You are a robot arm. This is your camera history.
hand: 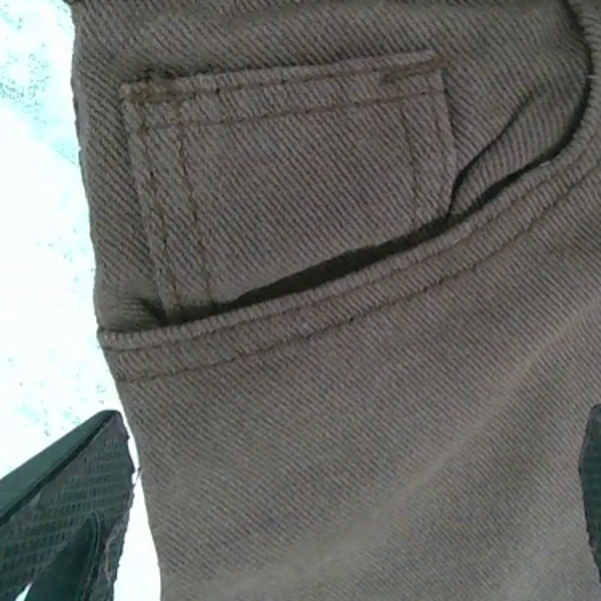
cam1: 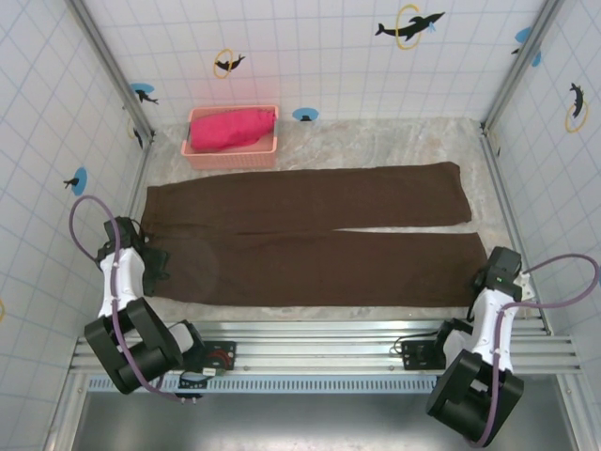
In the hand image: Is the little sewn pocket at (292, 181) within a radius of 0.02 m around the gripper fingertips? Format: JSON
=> {"estimate": false}
